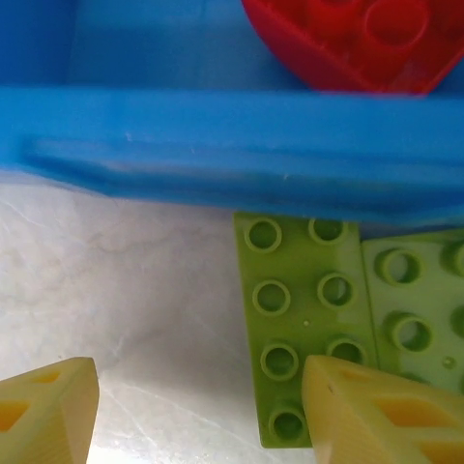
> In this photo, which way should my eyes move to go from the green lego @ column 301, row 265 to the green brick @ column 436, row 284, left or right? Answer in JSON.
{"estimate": "right"}
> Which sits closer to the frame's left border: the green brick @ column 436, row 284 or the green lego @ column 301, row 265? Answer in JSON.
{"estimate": "the green lego"}
